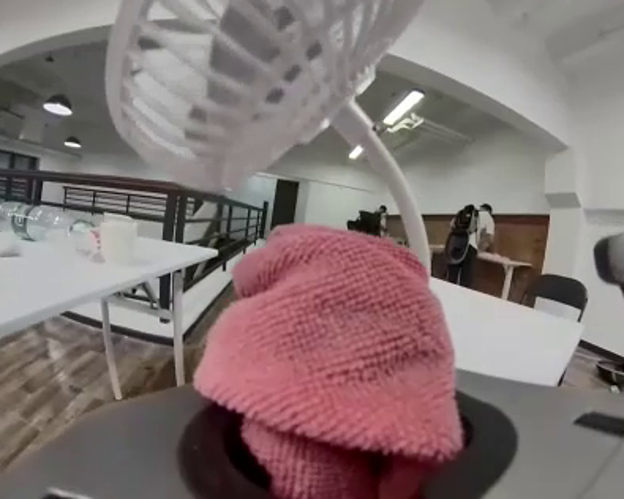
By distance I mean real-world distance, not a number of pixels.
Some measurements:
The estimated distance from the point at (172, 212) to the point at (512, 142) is 4.1 metres.
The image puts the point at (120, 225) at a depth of 0.4 metres.
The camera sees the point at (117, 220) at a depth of 0.4 metres.
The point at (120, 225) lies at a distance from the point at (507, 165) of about 4.0 metres.
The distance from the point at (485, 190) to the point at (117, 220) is 4.1 metres.
